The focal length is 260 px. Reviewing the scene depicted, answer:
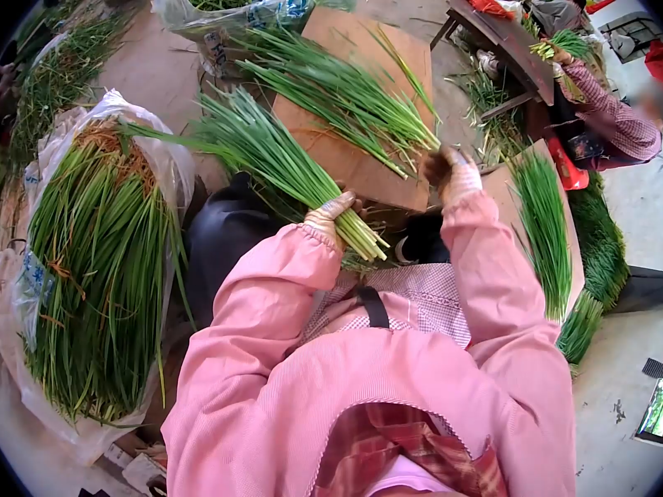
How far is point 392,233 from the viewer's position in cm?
88.2

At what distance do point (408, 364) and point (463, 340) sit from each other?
0.267 meters

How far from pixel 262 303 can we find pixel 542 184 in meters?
0.739

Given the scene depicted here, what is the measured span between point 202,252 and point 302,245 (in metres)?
0.141

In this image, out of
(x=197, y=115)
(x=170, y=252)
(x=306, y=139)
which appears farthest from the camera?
(x=197, y=115)

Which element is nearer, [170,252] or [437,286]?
[170,252]

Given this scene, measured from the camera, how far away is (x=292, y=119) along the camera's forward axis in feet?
1.447

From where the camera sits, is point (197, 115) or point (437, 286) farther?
point (197, 115)

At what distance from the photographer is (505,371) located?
208 millimetres

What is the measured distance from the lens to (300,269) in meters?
0.328

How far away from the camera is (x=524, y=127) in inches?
40.70

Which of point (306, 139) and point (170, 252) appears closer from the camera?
point (170, 252)

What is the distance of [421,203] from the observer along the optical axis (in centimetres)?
49.4

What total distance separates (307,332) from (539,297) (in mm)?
353

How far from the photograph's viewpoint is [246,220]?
13.53 inches

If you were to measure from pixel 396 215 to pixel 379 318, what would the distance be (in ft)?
1.854

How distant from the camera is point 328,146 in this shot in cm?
45.4

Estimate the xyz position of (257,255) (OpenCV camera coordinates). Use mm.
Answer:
(-98, 9, 327)

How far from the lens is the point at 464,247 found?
330 millimetres

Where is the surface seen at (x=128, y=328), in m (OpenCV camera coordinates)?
(-0.341, 0.131, 0.307)

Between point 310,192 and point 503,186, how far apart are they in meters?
0.463

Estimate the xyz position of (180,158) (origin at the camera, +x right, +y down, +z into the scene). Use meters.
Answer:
(-0.249, -0.148, 0.346)

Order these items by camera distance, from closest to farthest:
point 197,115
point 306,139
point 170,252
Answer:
point 170,252 → point 306,139 → point 197,115
